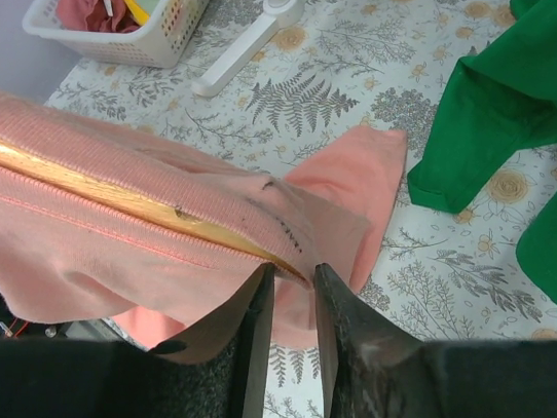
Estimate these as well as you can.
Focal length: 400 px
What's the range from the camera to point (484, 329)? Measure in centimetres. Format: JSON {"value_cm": 36.9}
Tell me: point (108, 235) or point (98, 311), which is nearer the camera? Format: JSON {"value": "point (108, 235)"}
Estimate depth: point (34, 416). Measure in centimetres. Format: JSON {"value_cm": 3.1}
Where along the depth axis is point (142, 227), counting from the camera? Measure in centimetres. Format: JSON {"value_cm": 14.3}
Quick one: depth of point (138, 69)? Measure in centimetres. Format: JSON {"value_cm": 68.1}
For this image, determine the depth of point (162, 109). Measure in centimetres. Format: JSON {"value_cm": 62.6}
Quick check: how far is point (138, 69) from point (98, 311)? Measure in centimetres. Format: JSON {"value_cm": 56.0}
